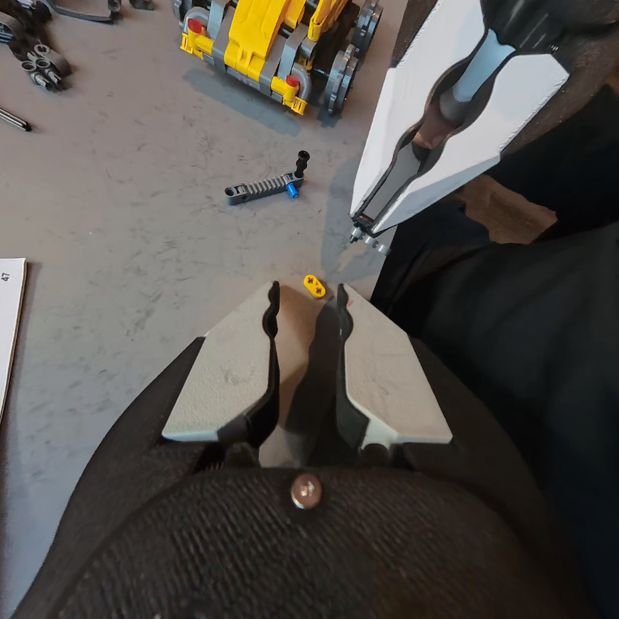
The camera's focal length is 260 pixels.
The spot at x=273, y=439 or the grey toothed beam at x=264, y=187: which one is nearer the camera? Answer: The spot at x=273, y=439 sits closer.
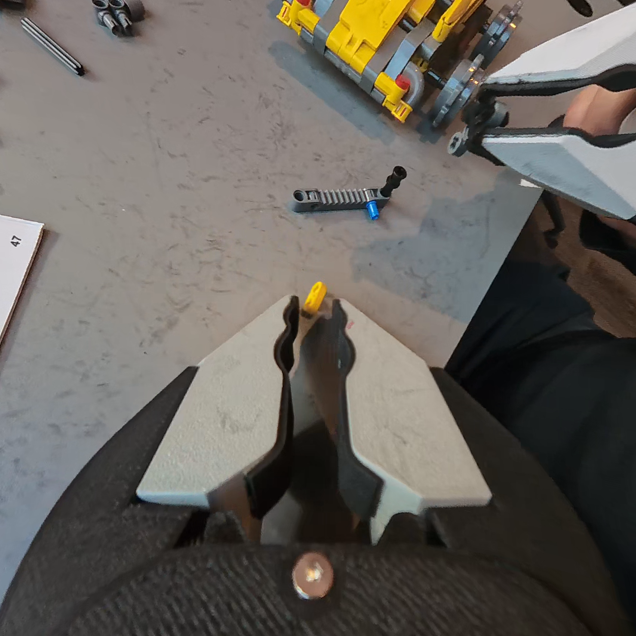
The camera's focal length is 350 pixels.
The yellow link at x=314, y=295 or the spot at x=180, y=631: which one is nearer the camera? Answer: The spot at x=180, y=631 sits closer.
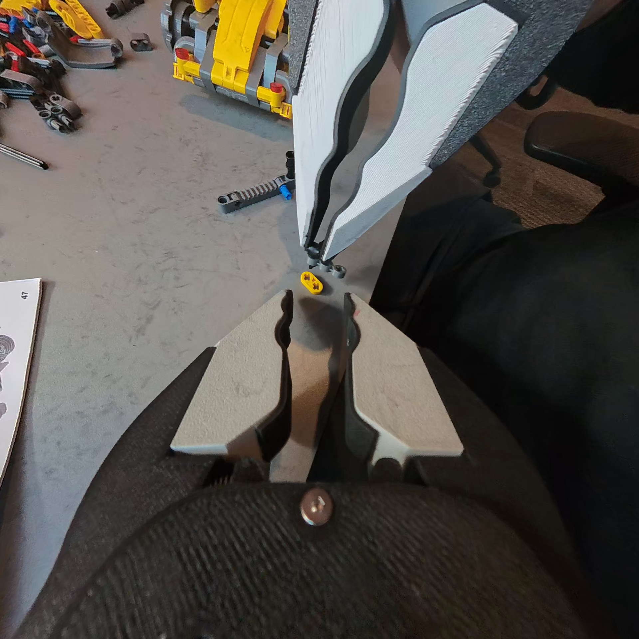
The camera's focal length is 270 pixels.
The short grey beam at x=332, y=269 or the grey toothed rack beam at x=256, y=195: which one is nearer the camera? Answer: The short grey beam sits closer.
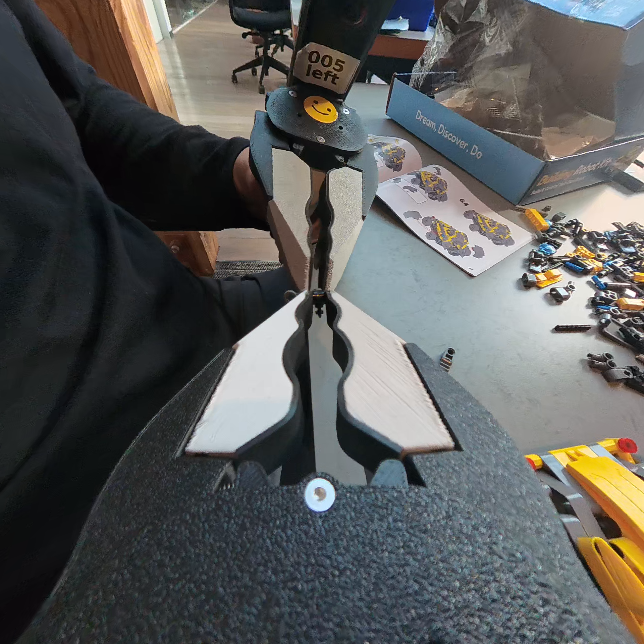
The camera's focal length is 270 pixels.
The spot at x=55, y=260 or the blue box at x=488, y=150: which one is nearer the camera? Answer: The spot at x=55, y=260 sits closer.
